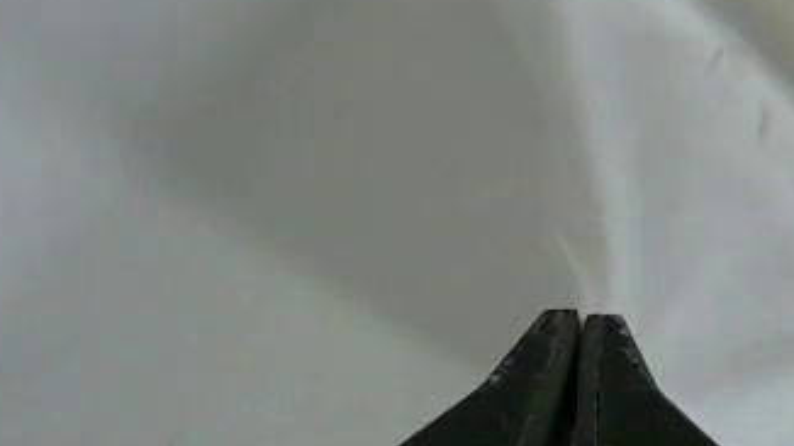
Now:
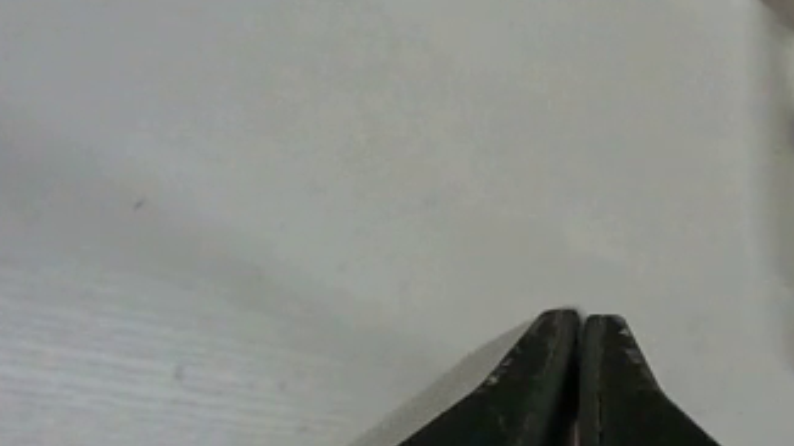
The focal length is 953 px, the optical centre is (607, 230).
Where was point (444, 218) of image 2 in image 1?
hidden
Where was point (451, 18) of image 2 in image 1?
[532, 202]
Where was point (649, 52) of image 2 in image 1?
[734, 220]
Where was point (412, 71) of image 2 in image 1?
[486, 266]
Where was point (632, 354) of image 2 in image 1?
on the gripper
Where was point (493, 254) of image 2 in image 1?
out of view
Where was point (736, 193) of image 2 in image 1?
out of view
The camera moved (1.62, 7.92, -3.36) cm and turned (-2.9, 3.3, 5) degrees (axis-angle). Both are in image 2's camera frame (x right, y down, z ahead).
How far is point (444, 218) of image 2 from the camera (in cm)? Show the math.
Same point in image 1: hidden, so can't triangulate
Depth ≈ 46.8 cm
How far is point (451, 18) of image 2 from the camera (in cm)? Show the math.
Same point in image 1: (532, 202)
Lens distortion: small
Corrected for the turn = (532, 202) rotated by (2.9, -3.3, -5) degrees = (472, 162)
Parallax in y = 162 − 18 = 144 px
Pixels from centre = 162 − 230 = -68 px
Depth = (focal length × move down − pixels from centre × move ahead) / parallax = (953 × 7.92 − (-68) × (-3.36)) / 144 = (7547.76 − 228.48) / 144 = 7319.28 / 144 = 50.8 cm
